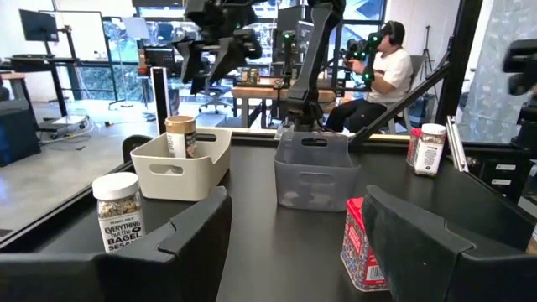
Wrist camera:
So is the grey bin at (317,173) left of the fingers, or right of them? Right.
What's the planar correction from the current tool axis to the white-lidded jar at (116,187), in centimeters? Left by 19.9 centimeters, then down by 9.5 centimeters.
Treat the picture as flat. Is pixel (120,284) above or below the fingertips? Below.
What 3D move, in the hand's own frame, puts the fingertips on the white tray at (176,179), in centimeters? Left by 18.1 centimeters, then down by 15.3 centimeters, then forward by 34.5 centimeters.
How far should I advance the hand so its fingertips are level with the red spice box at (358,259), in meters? 0.164 meters.
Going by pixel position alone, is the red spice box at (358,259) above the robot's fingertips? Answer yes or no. No.
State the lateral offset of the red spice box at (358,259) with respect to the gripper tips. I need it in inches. Right by 3.7 inches.
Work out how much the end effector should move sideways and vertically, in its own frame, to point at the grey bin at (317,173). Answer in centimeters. Right by 6.7 centimeters, then down by 13.3 centimeters.
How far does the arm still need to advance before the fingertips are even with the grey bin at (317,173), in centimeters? 32.6 centimeters.
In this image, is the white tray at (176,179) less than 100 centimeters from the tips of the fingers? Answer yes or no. Yes.
